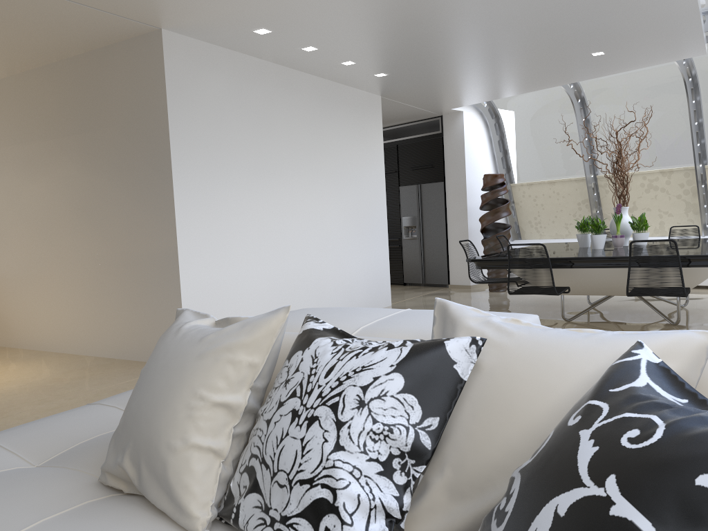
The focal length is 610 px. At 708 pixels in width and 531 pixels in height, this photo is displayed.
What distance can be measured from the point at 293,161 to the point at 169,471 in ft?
18.2

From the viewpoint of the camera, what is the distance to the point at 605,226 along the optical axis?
6.60 m

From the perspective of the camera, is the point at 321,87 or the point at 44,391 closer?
the point at 44,391

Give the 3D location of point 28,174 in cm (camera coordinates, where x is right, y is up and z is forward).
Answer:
(-339, 95, 638)

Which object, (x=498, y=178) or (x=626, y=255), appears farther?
(x=498, y=178)

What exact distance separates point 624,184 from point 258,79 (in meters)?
4.11

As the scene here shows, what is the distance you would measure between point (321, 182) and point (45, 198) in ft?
9.59

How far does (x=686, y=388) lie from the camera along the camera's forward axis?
37.9 inches

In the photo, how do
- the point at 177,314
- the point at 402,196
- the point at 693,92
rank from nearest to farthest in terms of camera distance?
the point at 177,314
the point at 693,92
the point at 402,196

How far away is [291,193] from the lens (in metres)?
6.69

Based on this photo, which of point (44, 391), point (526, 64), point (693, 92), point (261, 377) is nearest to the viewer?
point (261, 377)

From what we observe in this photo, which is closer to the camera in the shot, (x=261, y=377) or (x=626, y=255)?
(x=261, y=377)

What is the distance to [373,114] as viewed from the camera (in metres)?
8.23

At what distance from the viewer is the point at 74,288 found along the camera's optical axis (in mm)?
6134

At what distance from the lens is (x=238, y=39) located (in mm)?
5606

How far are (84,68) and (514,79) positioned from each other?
505 cm

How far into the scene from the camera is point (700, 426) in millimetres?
792

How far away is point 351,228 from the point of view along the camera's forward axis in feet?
25.4

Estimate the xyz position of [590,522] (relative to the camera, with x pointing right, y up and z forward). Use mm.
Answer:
(297, -323, 772)

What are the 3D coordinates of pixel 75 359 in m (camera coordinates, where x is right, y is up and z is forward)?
(-2.72, -0.91, 5.97)

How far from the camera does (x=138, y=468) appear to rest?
1.53 metres

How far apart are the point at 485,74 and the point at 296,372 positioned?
6824 millimetres

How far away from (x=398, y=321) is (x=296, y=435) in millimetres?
709
